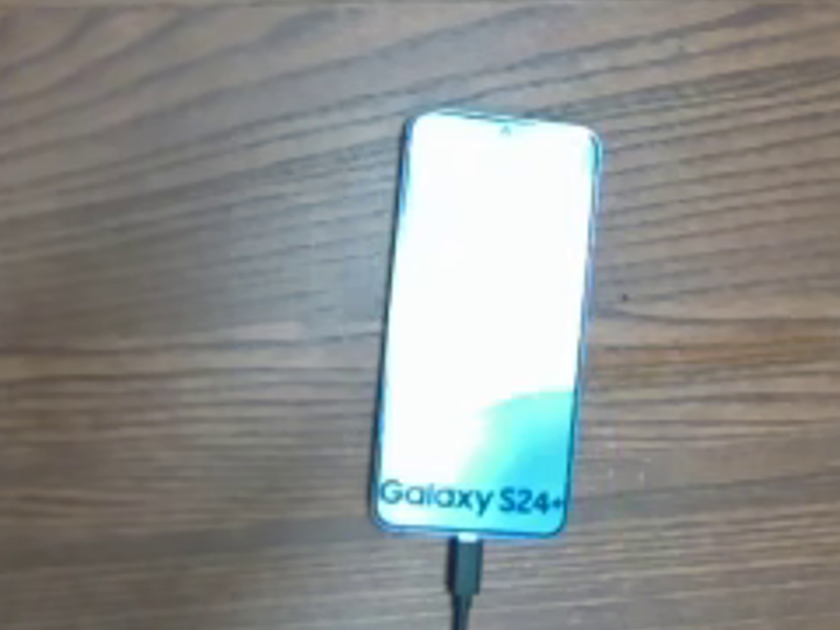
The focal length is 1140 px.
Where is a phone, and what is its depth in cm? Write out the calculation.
Pixel: (498, 173)
Edges: (467, 532), (503, 120)
Span in pixels = sqrt((503 - 467)**2 + (532 - 120)**2) = 414 px
Physical span ~ 15.6 cm
Distance = focal length * physical span / span in pixels = 1140 * 15.6 / 414 = 43.0 cm
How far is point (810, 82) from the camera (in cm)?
46.9
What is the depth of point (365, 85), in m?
0.435
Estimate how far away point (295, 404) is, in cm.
42.6
